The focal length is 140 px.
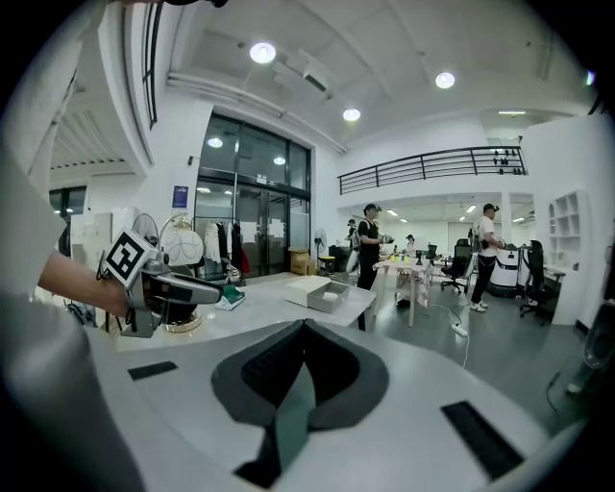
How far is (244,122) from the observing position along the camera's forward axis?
10.281 feet

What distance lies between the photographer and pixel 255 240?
144.96 inches

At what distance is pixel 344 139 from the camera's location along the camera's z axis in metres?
4.651

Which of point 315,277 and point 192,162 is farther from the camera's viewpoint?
point 192,162

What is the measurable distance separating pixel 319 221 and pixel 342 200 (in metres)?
1.370

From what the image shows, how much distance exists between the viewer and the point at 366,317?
1.785 metres

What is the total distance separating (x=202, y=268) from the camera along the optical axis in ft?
8.873

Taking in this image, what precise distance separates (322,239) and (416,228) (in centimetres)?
484.7

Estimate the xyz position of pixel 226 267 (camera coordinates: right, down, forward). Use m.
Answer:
(-1.868, 0.408, 3.107)

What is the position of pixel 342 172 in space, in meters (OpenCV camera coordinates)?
(1.410, -3.065, 5.249)

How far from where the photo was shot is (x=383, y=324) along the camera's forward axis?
1.577 metres

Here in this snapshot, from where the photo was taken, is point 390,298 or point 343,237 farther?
point 343,237

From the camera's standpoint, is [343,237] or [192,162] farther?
[343,237]

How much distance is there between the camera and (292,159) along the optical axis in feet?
14.217

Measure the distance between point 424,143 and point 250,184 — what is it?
5.157m

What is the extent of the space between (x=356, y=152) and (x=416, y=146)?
86.62 inches

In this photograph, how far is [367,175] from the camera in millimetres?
4534
